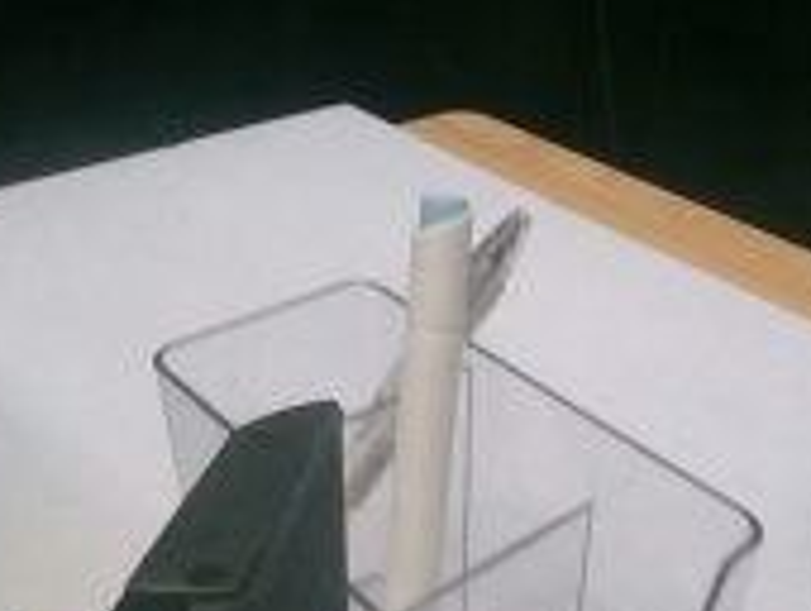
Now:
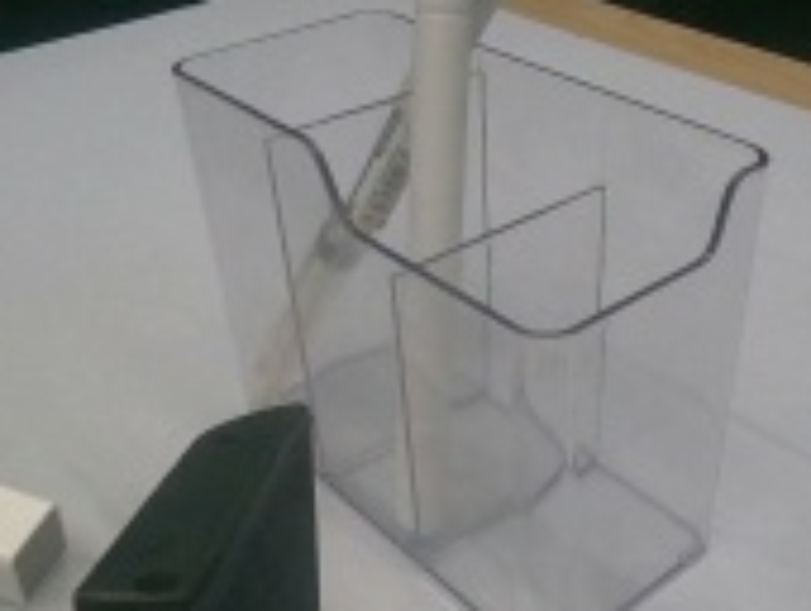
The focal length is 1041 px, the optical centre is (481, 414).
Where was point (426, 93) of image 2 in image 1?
[413, 413]
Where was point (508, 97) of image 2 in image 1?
[495, 400]
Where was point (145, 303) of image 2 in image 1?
[110, 518]
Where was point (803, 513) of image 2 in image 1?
out of view
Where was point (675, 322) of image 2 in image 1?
out of view
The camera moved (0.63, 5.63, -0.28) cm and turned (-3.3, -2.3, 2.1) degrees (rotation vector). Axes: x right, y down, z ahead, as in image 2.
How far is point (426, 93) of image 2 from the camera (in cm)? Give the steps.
In image 1: (413, 413)
Lens distortion: small
Without the rotation = (413, 413) rotated by (3.3, 2.3, -2.1) degrees = (454, 355)
Disparity in y = 355 - 93 = 262 px
Pixels from centre = 355 - 414 = -59 px
Depth = (focal length · move down - pixels from centre · move ahead) / disparity = (1041 · 5.63 - (-59) · (-0.28)) / 262 = (5860.83 - 16.52) / 262 = 5844.31 / 262 = 22.3 cm
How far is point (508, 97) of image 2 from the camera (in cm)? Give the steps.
In image 1: (495, 400)
Lens distortion: small
Without the rotation = (495, 400) rotated by (3.3, 2.3, -2.1) degrees = (535, 339)
Disparity in y = 339 - 97 = 242 px
Pixels from centre = 339 - 414 = -75 px
Depth = (focal length · move down - pixels from centre · move ahead) / disparity = (1041 · 5.63 - (-75) · (-0.28)) / 242 = (5860.83 - 21) / 242 = 5839.83 / 242 = 24.1 cm
